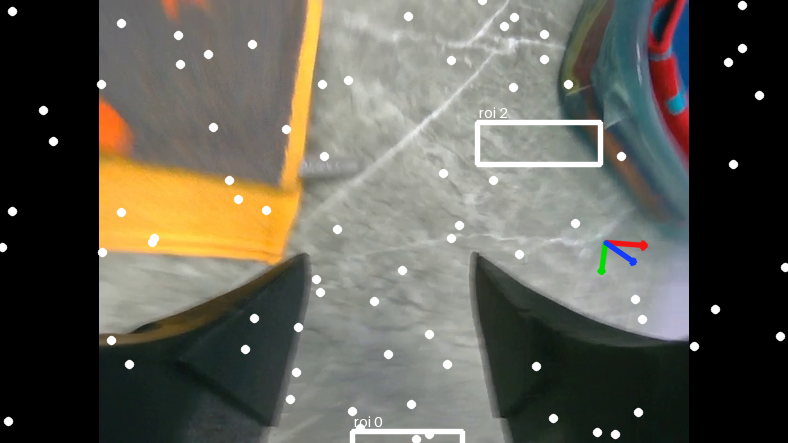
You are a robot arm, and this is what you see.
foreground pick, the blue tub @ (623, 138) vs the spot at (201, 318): the spot at (201, 318)
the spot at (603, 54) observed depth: 30.9 centimeters
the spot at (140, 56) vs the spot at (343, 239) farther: the spot at (343, 239)
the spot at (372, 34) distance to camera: 23.5 centimeters
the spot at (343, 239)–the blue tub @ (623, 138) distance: 28.9 centimeters
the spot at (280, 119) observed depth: 17.7 centimeters
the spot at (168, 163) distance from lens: 15.9 centimeters
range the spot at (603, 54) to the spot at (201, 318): 35.7 centimeters
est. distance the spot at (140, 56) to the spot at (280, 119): 6.2 centimeters
